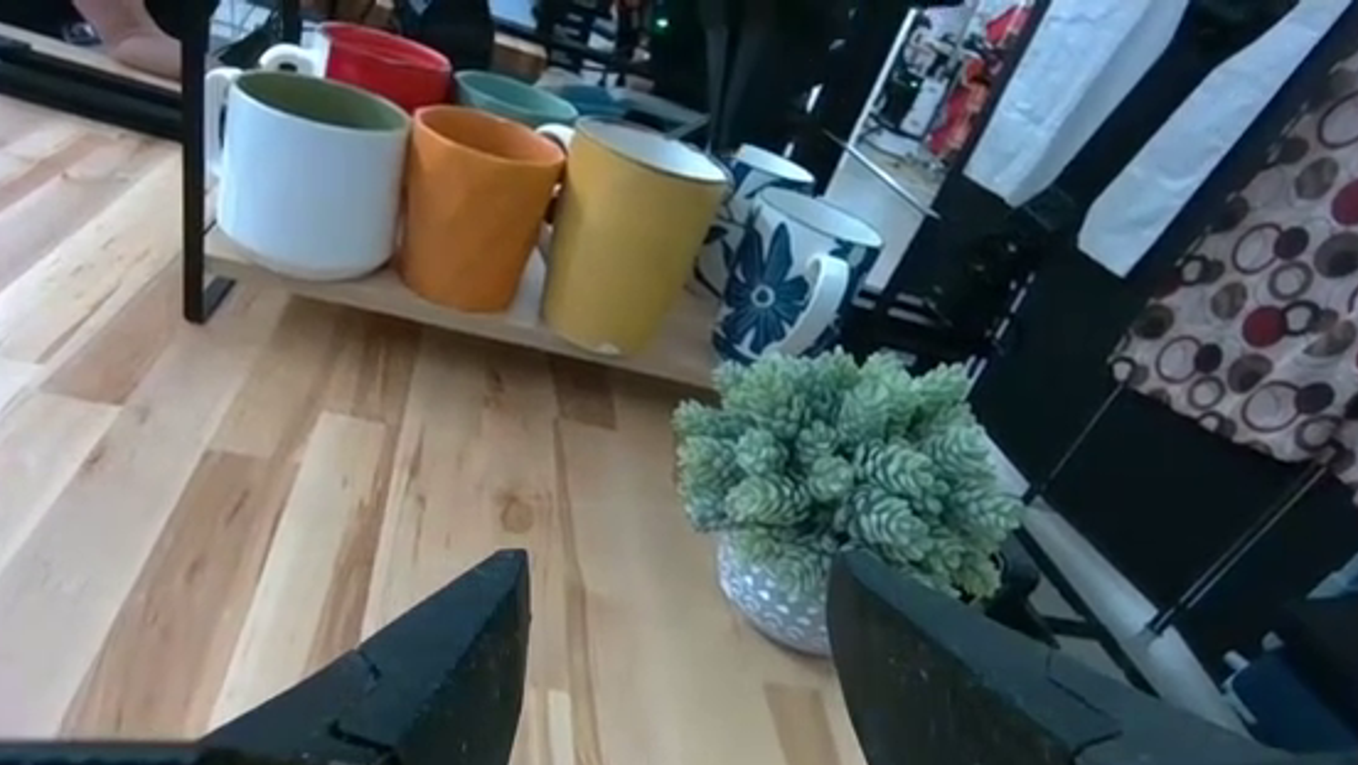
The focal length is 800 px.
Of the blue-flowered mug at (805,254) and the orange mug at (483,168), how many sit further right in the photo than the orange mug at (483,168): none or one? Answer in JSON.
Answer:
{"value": "one"}
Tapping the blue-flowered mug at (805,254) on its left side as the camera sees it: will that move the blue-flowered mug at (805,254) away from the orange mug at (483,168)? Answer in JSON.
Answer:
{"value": "yes"}
